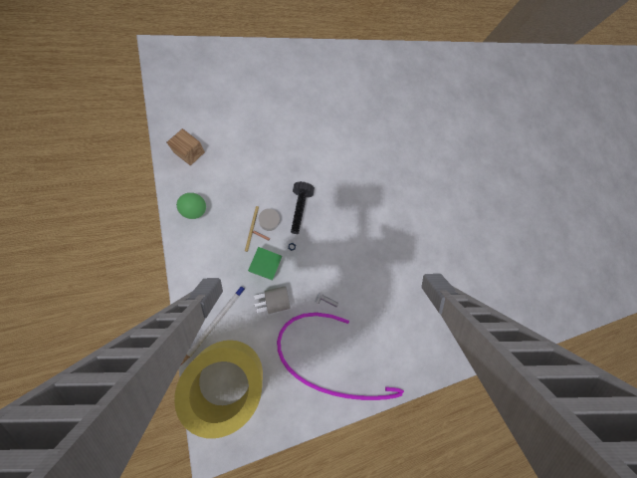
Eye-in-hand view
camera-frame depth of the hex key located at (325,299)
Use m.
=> The hex key located at (325,299) sits about 0.416 meters away.
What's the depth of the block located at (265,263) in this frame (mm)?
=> I'd say 374 millimeters.
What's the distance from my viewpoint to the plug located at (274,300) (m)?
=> Maybe 0.373 meters.
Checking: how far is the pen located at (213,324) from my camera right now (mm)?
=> Depth: 372 millimeters.
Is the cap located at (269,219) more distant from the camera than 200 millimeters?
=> yes
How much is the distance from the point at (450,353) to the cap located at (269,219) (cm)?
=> approx 42.1 centimeters
